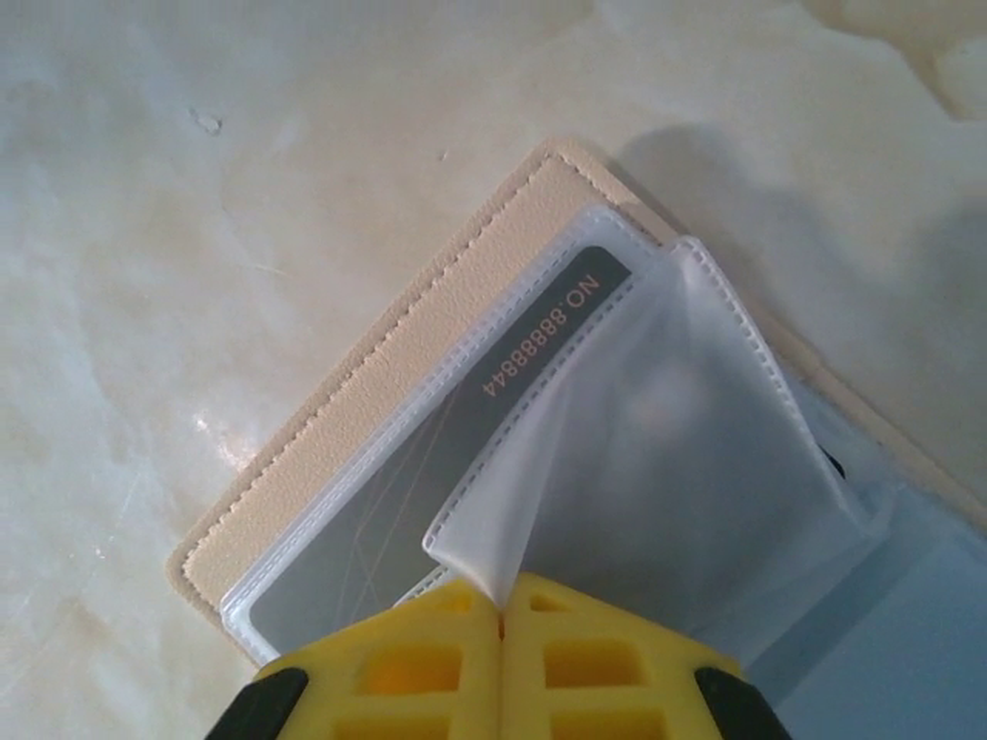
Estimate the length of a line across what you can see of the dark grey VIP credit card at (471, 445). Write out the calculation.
Physical size: about 8.7 cm
Endpoints: (283, 651), (630, 273)
Size in the image = sqrt((630 - 283)^2 + (651 - 273)^2) = 513 px
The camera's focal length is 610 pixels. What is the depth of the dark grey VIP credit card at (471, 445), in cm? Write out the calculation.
Distance from the camera = focal length * physical size / size in the image = 610 * 8.7 / 513 = 10.3 cm
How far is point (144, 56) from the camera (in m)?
0.12
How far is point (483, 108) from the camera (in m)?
0.11
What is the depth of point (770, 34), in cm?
10.5
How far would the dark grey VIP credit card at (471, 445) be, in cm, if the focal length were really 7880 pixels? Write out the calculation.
Distance from the camera = focal length * physical size / size in the image = 7880 * 8.7 / 513 = 133.6 cm
